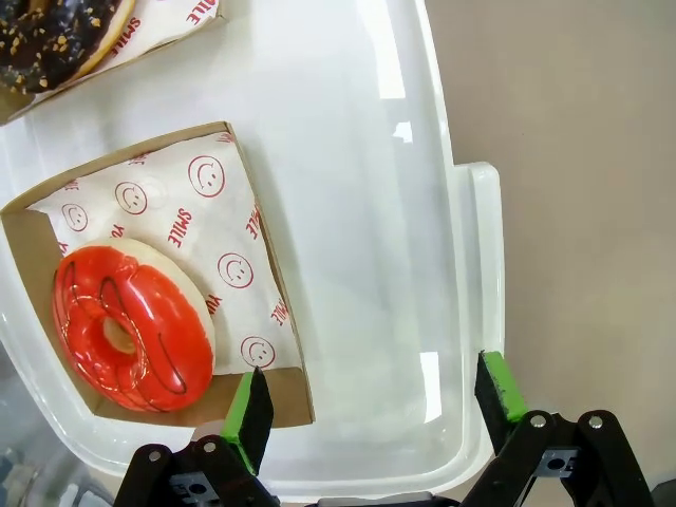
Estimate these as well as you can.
the red donut seen at [132, 326] distance from the point at [233, 212] - 6.6 centimetres
measured depth of the red donut seen at [132, 326] - 14.7 centimetres
the point at [315, 148] camera range - 14.6 centimetres
the point at [129, 359] rearward offset from the point at [299, 70] - 2.7 centimetres
the point at [12, 236] depth estimate - 14.3 centimetres
